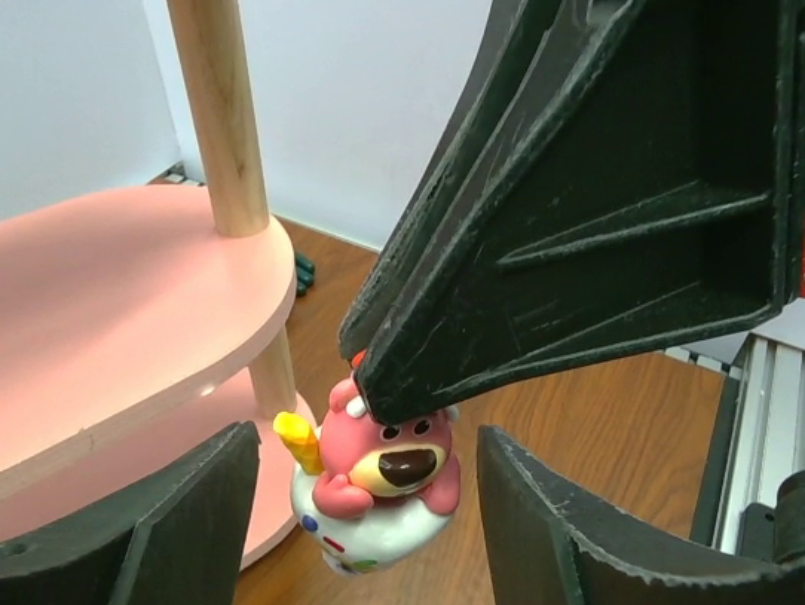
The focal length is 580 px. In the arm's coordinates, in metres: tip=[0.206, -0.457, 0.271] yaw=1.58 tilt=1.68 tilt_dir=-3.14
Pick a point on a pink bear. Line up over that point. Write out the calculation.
Pink bear: at (377, 466)
Spot straight below the gripper: (366, 440)
Offset right in the picture ~ 0.004 m
Offset up in the picture ~ -0.022 m
Picture right, in the arm's axes = (cos(yaw), sin(yaw)) = (cos(1.58), sin(1.58)) = (-0.009, 1.000)
Picture up, in the arm's axes = (-sin(yaw), cos(yaw)) = (-1.000, -0.009)
Move = offset right * picture right + offset up * picture up = 0.004 * (-0.009, 1.000) + (-0.022) * (-1.000, -0.009) = (0.022, 0.004) m
New position = tip + move = (0.206, -0.457) + (0.022, 0.004) = (0.228, -0.453) m
Length of the move = sqrt(0.022**2 + 0.004**2) = 0.022 m
Lined up before the move (within 0.02 m)? 0.022 >= 0.02, so no
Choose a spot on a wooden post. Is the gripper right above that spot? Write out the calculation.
Wooden post: at (202, 9)
Spot straight below the gripper: (366, 440)
Offset right in the picture ~ -0.071 m
Offset up in the picture ~ 0.179 m
Picture right, in the arm's axes = (cos(yaw), sin(yaw)) = (cos(1.58), sin(1.58)) = (-0.009, 1.000)
Picture up, in the arm's axes = (-sin(yaw), cos(yaw)) = (-1.000, -0.009)
Move = offset right * picture right + offset up * picture up = -0.071 * (-0.009, 1.000) + 0.179 * (-1.000, -0.009) = (-0.178, -0.073) m
New position = tip + move = (0.206, -0.457) + (-0.178, -0.073) = (0.028, -0.530) m
Length of the move = sqrt((-0.178)**2 + (-0.073)**2) = 0.192 m
Lined up (within 0.02 m)? 0.192 >= 0.02, so no
